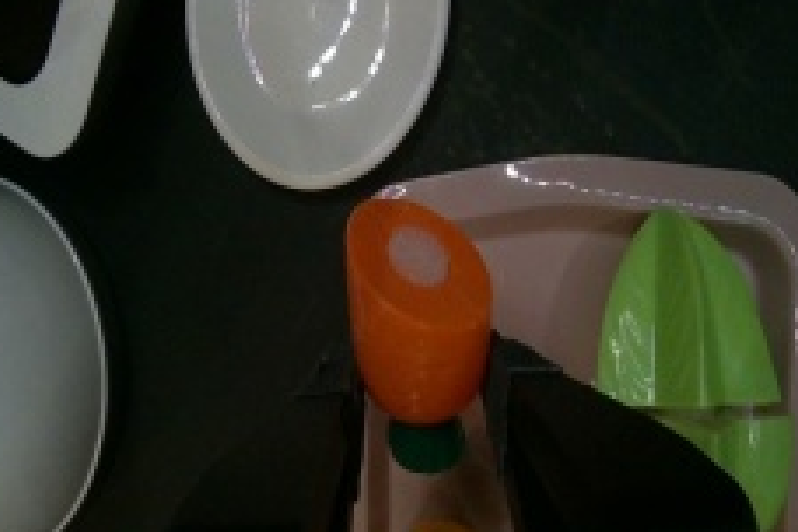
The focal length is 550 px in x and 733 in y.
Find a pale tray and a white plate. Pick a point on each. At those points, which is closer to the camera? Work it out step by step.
Pale tray: pixel (761, 197), depth: about 17.3 cm
White plate: pixel (316, 12), depth: about 20.0 cm
Depths: 17.3 < 20.0
Closer: pale tray
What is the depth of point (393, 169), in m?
0.203
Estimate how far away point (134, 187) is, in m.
0.221
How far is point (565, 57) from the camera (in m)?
0.194
